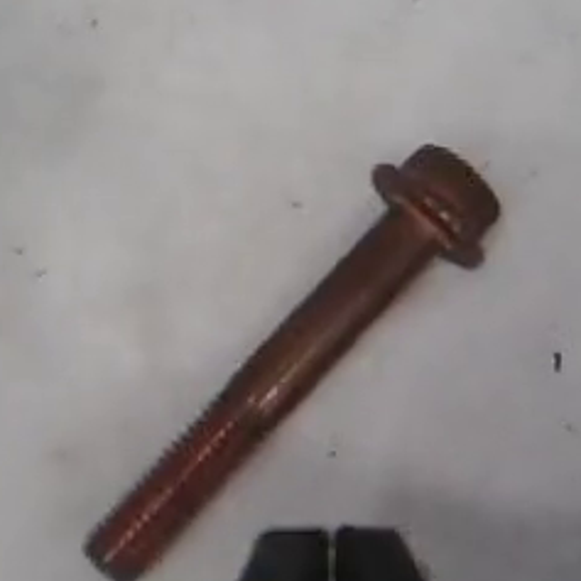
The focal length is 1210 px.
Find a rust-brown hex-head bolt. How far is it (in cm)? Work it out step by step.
Position in the image: (444, 209)
Edge pixels: (135, 487), (474, 172)
Span in the image = √((474 - 135)² + (487 - 172)²) = 463 px
Real span ≈ 6.9 cm
Distance from the camera = focal length × real span / span in the image = 1210 × 6.9 / 463 = 18.0 cm
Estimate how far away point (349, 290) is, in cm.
17.8
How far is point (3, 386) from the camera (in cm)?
17.6
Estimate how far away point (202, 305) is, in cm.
18.1
